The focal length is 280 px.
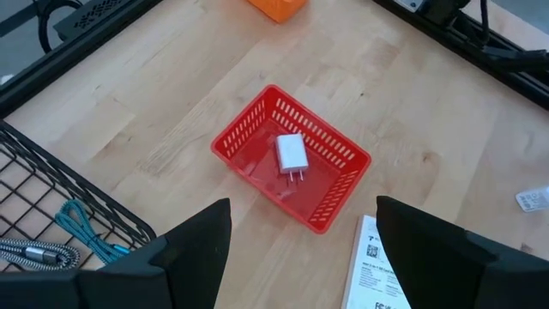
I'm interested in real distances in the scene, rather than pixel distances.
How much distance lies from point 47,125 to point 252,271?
0.992 feet

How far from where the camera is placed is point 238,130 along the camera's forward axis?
32.8 centimetres

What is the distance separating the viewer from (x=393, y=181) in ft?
1.246

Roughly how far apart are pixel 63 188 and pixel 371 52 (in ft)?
1.544

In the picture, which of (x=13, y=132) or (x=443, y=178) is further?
(x=443, y=178)

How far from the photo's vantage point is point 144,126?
35.2 cm

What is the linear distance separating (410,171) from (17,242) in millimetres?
466

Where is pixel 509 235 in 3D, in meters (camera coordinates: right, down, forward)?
(0.321, 0.108, 0.379)

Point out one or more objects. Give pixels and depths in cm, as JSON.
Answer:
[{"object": "red basket", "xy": [256, 141], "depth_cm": 36.7}]

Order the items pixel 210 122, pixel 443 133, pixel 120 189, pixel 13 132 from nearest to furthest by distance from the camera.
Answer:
pixel 13 132 < pixel 120 189 < pixel 210 122 < pixel 443 133

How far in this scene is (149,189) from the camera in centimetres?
32.7

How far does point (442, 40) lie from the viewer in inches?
18.88

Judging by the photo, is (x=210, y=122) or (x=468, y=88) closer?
(x=210, y=122)

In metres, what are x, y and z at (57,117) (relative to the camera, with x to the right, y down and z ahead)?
(-0.271, -0.050, 0.339)

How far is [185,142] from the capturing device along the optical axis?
1.162 feet

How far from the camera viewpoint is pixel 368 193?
1.208ft

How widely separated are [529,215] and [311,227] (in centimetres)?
34.4

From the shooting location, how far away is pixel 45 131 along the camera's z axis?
330 millimetres
